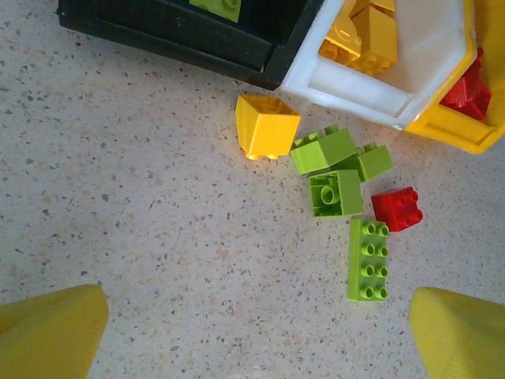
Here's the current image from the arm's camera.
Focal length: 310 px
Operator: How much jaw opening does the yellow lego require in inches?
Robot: Side to side, the width of the yellow lego is about 1.6 inches.
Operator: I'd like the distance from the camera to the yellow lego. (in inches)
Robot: From the viewpoint of this photo, the yellow lego is 7.4 inches away.
